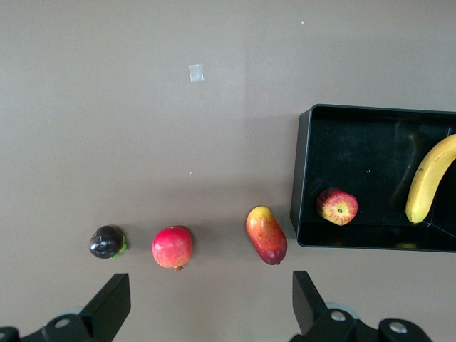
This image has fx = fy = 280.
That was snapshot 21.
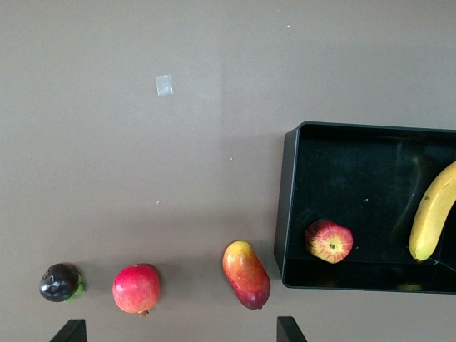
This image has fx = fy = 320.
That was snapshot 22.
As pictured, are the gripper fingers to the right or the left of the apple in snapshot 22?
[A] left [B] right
A
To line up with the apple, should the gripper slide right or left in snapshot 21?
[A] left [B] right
B
